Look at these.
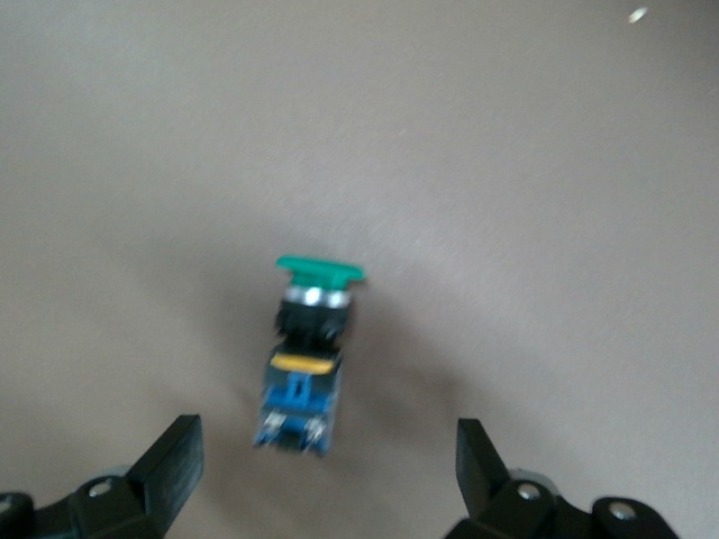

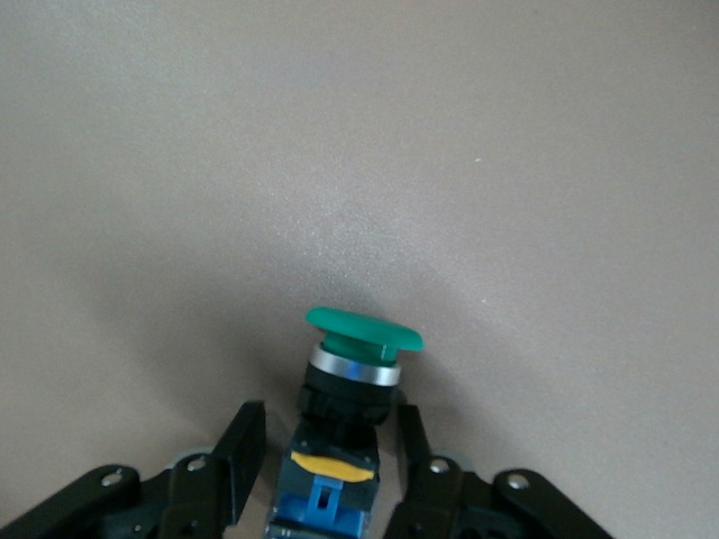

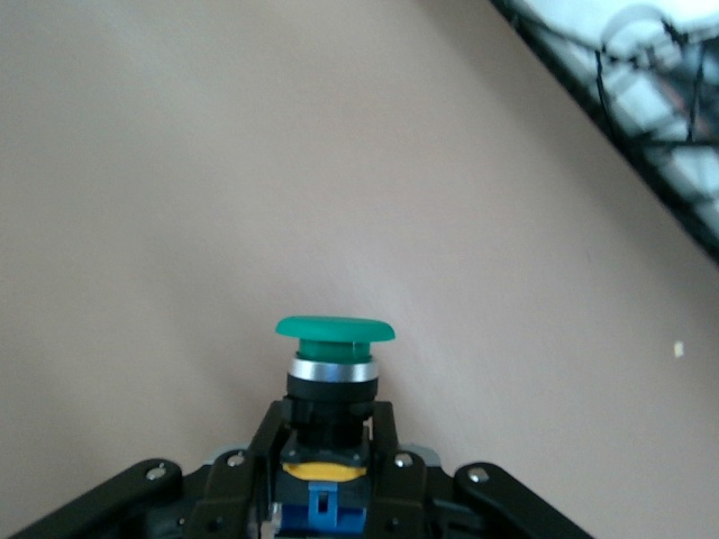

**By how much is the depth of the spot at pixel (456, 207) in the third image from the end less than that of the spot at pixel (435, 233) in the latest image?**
79 mm

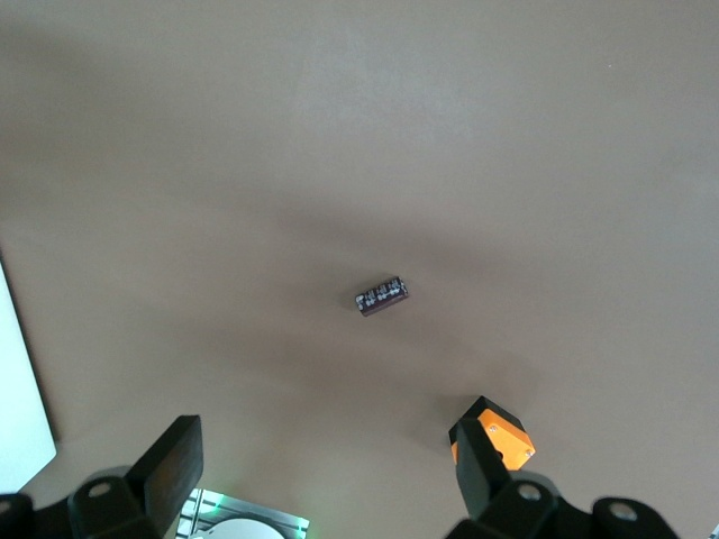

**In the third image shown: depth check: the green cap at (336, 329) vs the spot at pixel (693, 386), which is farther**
the spot at pixel (693, 386)

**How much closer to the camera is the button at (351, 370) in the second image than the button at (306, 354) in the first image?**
45 mm

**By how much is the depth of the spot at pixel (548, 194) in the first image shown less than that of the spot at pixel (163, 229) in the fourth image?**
350 mm

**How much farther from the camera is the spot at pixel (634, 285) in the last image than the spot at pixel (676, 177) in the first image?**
341 mm

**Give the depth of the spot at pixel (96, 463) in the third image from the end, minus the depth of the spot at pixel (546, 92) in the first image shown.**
-50 mm

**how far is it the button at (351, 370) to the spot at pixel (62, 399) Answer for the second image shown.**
~110 mm

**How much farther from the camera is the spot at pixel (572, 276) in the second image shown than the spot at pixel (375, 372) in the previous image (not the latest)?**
24 mm

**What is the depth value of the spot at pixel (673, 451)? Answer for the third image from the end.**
~157 mm

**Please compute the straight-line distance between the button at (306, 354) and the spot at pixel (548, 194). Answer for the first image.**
~134 mm

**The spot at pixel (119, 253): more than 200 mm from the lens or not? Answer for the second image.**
nope

